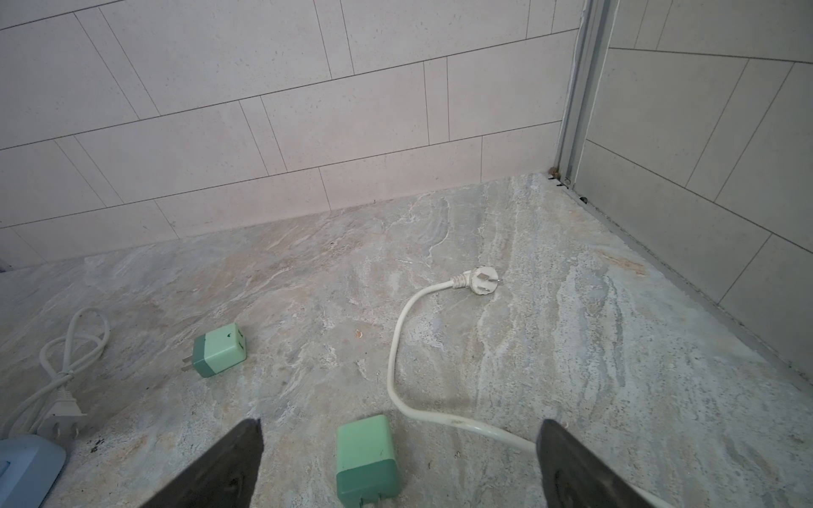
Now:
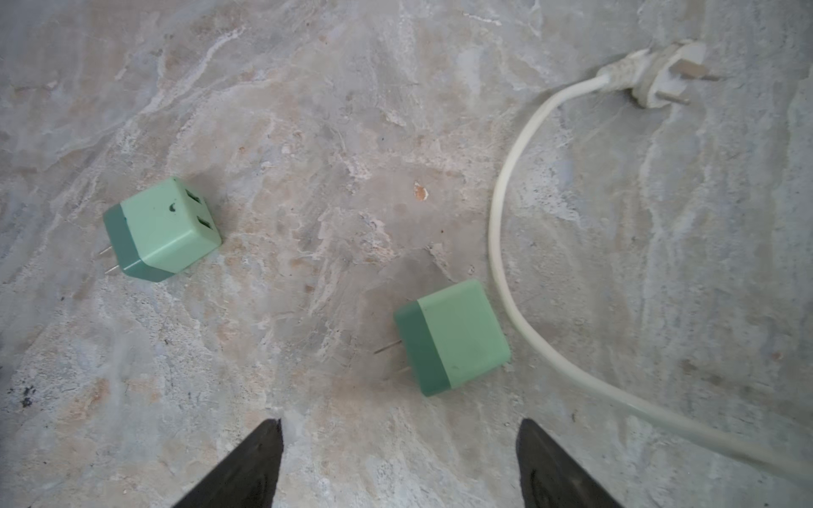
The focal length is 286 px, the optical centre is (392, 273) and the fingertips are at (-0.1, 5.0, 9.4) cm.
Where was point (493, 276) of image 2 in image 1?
[387, 373]
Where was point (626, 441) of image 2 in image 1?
[463, 482]
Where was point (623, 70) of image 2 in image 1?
[459, 278]
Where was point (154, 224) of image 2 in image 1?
[217, 342]
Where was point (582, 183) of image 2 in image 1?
[445, 329]
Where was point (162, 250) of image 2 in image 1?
[216, 355]
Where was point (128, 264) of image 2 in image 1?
[196, 361]
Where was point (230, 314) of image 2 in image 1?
[235, 397]
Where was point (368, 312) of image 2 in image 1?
[314, 396]
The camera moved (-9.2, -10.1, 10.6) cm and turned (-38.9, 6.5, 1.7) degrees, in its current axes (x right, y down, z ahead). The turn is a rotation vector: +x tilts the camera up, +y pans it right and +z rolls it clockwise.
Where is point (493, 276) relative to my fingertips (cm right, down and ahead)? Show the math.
Match in image 1: (387, 373)
Lens distortion: small
With the camera's turn undone = (387, 373) rotated by (38.9, -6.5, -1.7) degrees = (353, 171)
Parallax in x = 353 - 493 = -140 px
Pixels from centre = 353 - 392 = -39 px
Depth = (focal length · move right - pixels from centre · move ahead) / parallax = (286 · (-9.2) - (-39) · 10.6) / (-140) = (-2631.2 - (-413.4)) / (-140) = -2217.8 / (-140) = 15.8 cm
Right of the camera = (x - centre x) · depth / focal length = (493 - 392) · 15.8 / 286 = 5.6 cm
Down from the camera = (y - centre y) · depth / focal length = (276 - 273) · 15.8 / 286 = 0.2 cm
From the fingertips = (right, down, depth) - fingertips = (5.6, 0.2, 15.8) - (-0.1, 5.0, 9.4) = (5.7, -4.8, 6.4) cm
If I closed now, would that point be between the fingertips? no
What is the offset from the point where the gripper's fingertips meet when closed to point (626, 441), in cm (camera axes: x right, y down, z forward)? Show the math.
Match in image 1: (463, 482)
Lens distortion: small
With the camera's turn undone = (463, 482) rotated by (38.9, -6.5, -1.7) degrees = (421, 257)
Parallax in x = 421 - 626 = -205 px
Pixels from centre = 421 - 392 = 29 px
Depth = (focal length · move right - pixels from centre · move ahead) / parallax = (286 · (-9.2) - 29 · 10.6) / (-205) = (-2631.2 - 307.4) / (-205) = -2938.6 / (-205) = 14.3 cm
Right of the camera ≈ 11.8 cm
Down from the camera ≈ 7.8 cm
From the fingertips = (right, down, depth) - fingertips = (11.8, 7.8, 14.3) - (-0.1, 5.0, 9.4) = (11.9, 2.8, 4.9) cm
If I closed now, would that point be between the fingertips? no
